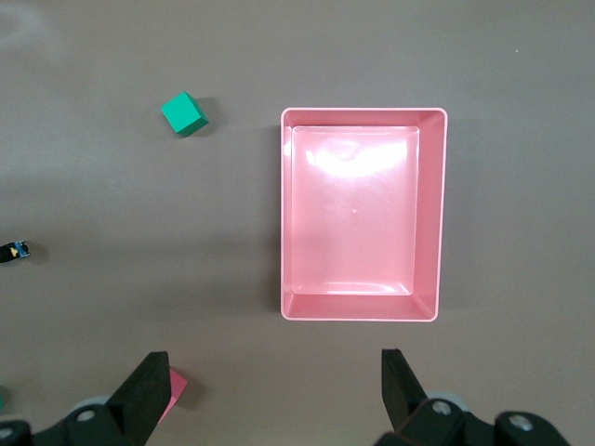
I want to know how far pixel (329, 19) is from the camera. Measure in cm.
59.1
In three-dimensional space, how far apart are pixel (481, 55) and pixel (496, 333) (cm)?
48.5
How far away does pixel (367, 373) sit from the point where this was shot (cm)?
66.8
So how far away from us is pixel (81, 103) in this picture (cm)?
62.3
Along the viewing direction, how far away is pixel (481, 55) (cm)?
58.8
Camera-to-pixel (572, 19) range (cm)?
57.6
